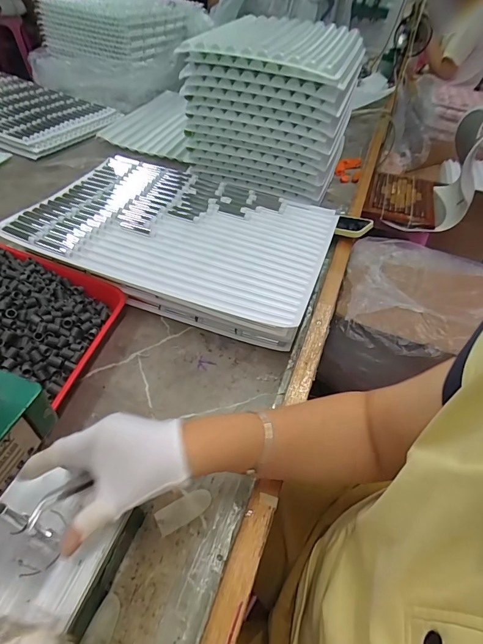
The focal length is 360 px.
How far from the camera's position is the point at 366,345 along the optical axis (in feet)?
2.92

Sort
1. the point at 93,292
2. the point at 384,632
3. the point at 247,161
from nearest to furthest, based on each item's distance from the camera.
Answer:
the point at 384,632, the point at 93,292, the point at 247,161

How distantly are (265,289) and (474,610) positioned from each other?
0.41 metres

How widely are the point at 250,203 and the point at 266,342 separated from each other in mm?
292

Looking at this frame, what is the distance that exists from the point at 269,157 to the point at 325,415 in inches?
23.39

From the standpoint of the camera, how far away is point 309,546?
41.6 cm

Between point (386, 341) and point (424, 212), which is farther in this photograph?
point (424, 212)

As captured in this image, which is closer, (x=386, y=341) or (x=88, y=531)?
(x=88, y=531)

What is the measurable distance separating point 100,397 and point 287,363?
26.3cm

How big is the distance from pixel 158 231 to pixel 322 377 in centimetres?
71.8

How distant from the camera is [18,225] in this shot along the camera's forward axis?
0.56 metres

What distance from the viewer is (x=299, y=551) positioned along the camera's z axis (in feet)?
1.38

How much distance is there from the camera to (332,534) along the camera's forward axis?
394 mm

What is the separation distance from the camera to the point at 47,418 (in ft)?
0.65

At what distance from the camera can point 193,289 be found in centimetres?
50.6

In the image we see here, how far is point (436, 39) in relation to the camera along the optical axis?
5.492 feet

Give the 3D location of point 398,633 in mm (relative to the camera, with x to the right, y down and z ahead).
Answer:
(90, 179, 205)

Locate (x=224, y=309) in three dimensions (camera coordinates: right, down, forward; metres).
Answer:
(-0.024, -0.017, 0.483)

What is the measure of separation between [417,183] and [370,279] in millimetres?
709

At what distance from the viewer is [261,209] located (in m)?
0.67

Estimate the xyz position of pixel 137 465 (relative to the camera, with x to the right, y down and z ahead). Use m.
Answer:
(-0.084, 0.116, 0.288)

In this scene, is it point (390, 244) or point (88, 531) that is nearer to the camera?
point (88, 531)

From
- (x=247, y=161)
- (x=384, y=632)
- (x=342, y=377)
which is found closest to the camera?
(x=384, y=632)
